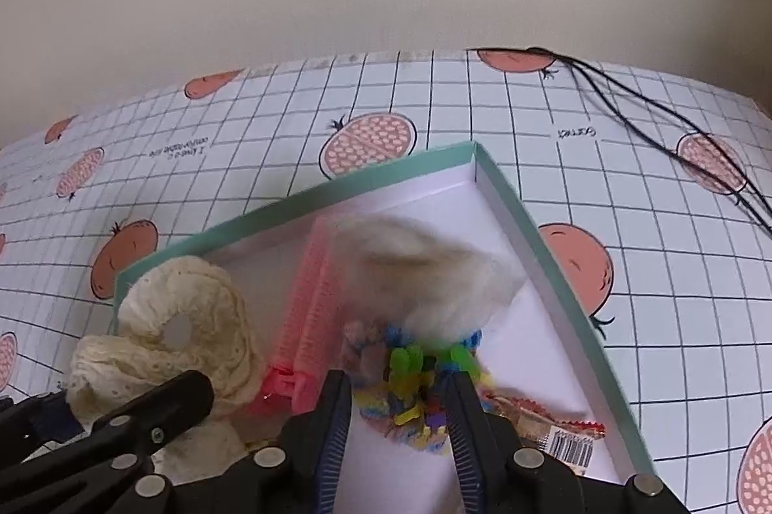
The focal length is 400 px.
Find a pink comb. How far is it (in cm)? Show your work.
Pixel: (305, 351)
Opposite edges: (285, 314), (338, 333)
Apparent size = sqrt((338 - 285)**2 + (333 - 314)**2) = 56 px
Actual size ~ 2.6 cm
Distance from the camera = focal length * actual size / apparent size = 400 * 2.6 / 56 = 18.6 cm
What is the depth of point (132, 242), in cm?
25.9
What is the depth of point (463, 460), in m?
0.09
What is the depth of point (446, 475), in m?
0.16
